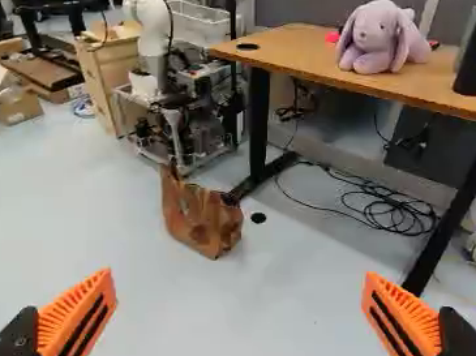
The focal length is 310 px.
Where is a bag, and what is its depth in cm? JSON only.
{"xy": [204, 223], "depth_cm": 123.0}
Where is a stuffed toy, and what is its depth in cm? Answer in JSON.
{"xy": [377, 30], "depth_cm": 82.4}
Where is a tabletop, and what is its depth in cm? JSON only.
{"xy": [300, 52], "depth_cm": 108.8}
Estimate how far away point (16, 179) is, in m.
1.701
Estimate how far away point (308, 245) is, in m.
1.338
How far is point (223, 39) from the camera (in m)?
1.475
